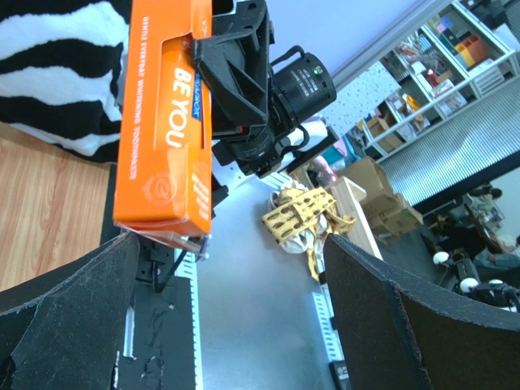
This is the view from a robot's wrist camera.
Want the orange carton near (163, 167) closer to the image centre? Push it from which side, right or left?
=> Left
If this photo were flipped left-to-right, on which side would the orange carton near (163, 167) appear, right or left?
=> Right
